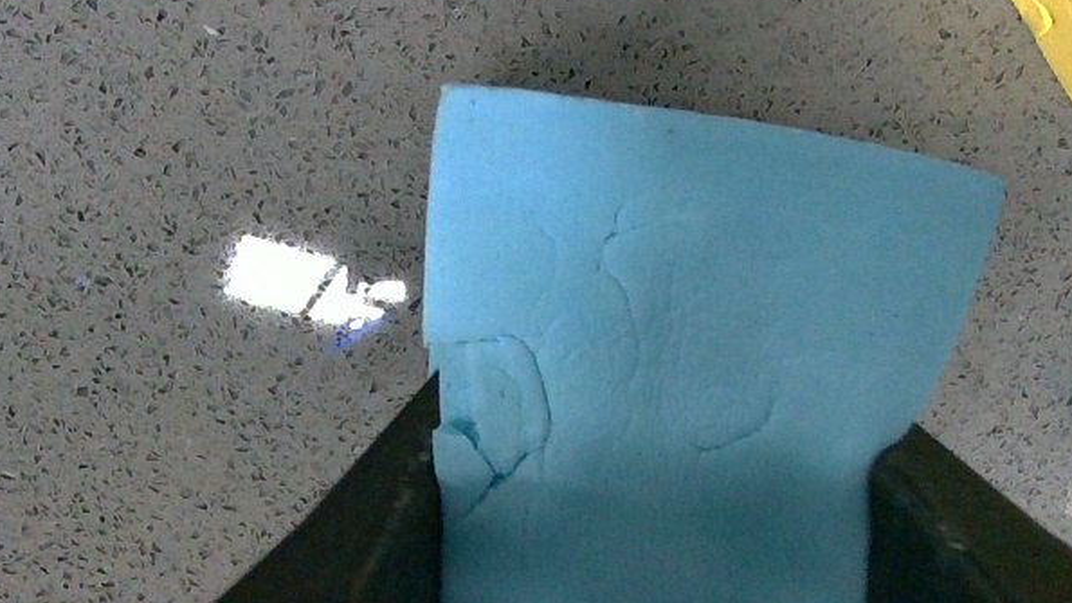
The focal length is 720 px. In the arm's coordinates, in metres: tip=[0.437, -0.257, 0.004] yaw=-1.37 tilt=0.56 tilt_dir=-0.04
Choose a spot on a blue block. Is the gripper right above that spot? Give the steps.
Blue block: at (690, 314)
Spot straight below the gripper: (640, 373)
Offset right in the image ≈ -0.003 m
Offset up in the image ≈ 0.010 m
Image right, in the arm's axes = (cos(yaw), sin(yaw)) = (cos(-1.37), sin(-1.37)) = (0.199, -0.980)
Image up, in the arm's axes = (-sin(yaw), cos(yaw)) = (0.980, 0.199)
Move = offset right × image right + offset up × image up = -0.003 × (0.199, -0.980) + 0.010 × (0.980, 0.199) = (0.009, 0.005) m
Goal = tip + move = (0.437, -0.257) + (0.009, 0.005) = (0.446, -0.252) m
Distance to move = √(0.009² + 0.005²) = 0.010 m
Lined up (within 0.02 m)? 0.010 < 0.02, so yes
